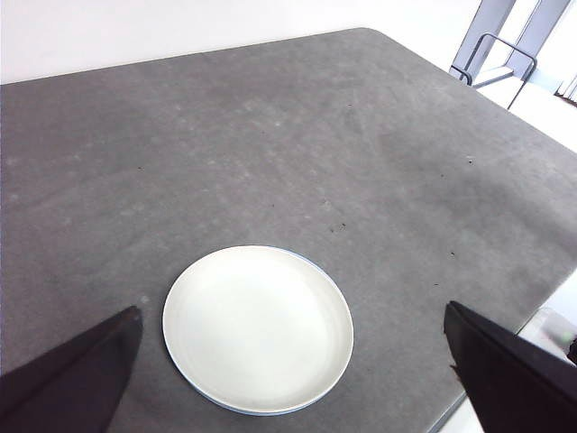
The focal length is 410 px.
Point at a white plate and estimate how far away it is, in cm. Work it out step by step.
Location: (257, 324)
Edges: (163, 330), (352, 330)
Span in the image = 352 - 163 = 189 px
Physical span ≈ 20.7 cm
Distance from the camera = focal length * physical span / span in the image = 410 * 20.7 / 189 = 44.9 cm
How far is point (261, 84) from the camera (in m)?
0.834
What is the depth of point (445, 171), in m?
0.743
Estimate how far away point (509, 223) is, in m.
0.678
